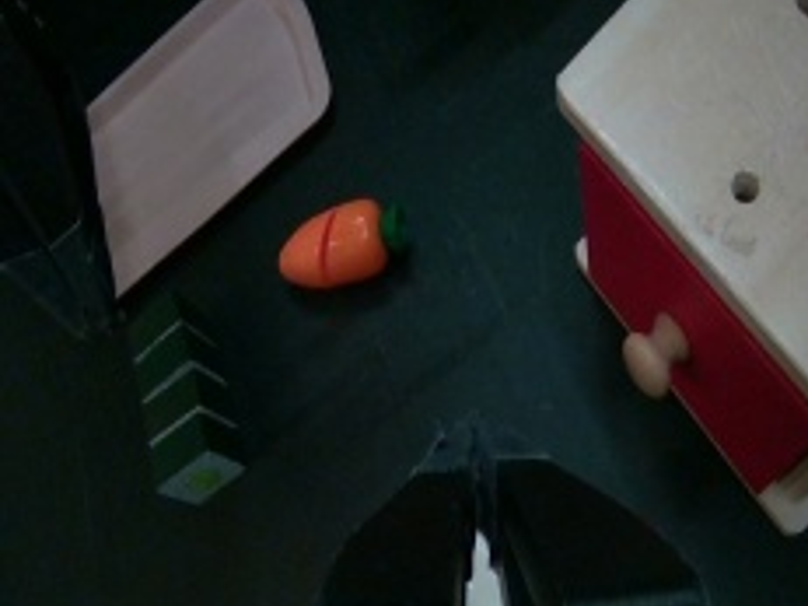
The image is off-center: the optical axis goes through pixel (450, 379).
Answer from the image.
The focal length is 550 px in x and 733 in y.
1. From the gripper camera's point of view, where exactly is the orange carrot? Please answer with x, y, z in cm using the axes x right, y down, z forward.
(-6.8, -6.1, 33.2)
